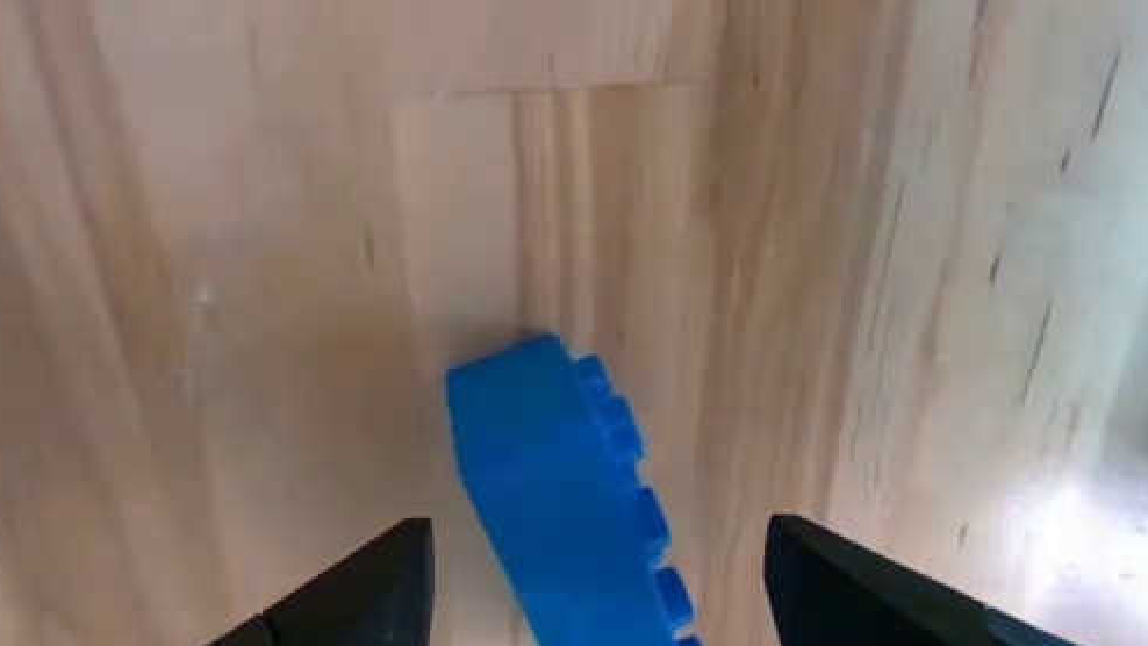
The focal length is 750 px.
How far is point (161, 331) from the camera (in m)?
0.114
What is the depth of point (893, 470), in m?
0.150
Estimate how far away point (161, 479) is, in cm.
12.4
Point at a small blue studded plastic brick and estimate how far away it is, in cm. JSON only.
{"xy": [577, 551], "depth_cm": 10.3}
